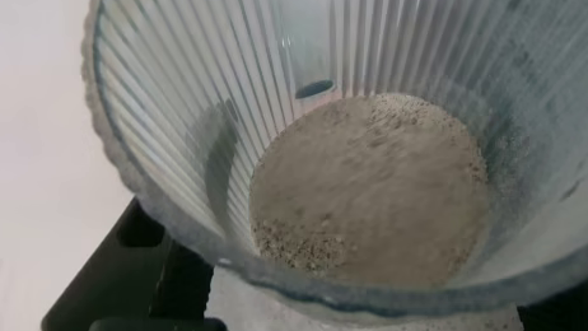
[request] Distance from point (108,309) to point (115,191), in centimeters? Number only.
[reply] 34.6
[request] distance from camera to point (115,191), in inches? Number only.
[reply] 15.3
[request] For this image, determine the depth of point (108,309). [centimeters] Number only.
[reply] 7.0
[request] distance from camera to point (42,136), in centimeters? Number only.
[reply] 32.5
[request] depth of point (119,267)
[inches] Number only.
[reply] 3.0
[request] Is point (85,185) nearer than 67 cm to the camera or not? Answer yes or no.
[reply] Yes.
